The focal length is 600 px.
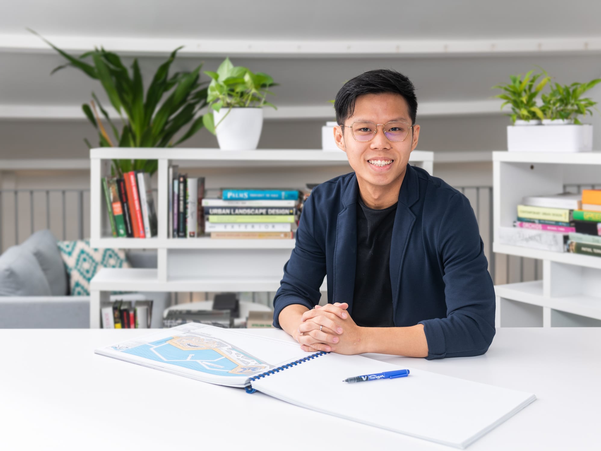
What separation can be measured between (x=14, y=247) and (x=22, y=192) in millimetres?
1903

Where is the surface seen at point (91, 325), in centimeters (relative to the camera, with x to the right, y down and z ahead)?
(-83, 40, 240)

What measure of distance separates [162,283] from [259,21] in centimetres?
177

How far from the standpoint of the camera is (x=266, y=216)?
94.1 inches

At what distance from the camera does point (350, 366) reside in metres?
1.04

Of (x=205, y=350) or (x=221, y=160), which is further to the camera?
(x=221, y=160)

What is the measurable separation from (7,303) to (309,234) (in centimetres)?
170

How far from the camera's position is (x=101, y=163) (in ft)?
7.81

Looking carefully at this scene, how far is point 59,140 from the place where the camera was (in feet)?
14.7

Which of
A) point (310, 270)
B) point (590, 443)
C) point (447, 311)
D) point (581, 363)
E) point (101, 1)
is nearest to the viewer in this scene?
point (590, 443)

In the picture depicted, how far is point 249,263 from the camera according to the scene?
248cm

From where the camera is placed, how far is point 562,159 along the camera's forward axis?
7.09 ft

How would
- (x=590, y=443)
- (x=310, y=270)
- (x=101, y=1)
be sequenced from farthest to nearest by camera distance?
(x=101, y=1)
(x=310, y=270)
(x=590, y=443)

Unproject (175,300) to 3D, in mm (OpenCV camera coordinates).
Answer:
(-917, 550, 4401)

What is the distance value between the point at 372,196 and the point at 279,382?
636 mm

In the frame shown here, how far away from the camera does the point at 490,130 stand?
4.45 metres

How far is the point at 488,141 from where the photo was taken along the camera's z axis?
4.53 meters

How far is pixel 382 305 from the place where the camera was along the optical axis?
4.87ft

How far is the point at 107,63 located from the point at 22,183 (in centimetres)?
183

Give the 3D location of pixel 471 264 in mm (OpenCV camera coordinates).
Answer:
(364, 82, 1268)

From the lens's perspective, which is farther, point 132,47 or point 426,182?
point 132,47

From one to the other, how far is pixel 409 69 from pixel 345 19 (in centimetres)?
62

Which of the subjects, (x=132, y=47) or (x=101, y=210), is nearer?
(x=101, y=210)
